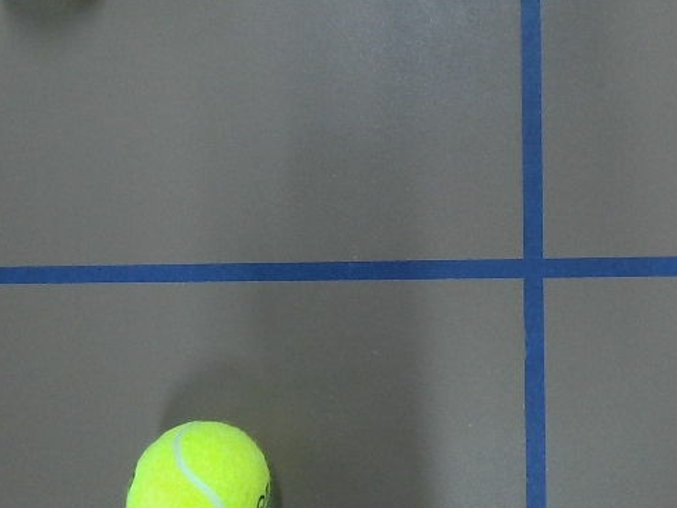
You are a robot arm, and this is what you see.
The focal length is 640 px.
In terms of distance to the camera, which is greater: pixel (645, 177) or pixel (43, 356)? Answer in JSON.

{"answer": "pixel (43, 356)"}

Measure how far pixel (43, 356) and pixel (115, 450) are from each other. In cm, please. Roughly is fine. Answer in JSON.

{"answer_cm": 7}

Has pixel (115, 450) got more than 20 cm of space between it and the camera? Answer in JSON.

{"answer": true}

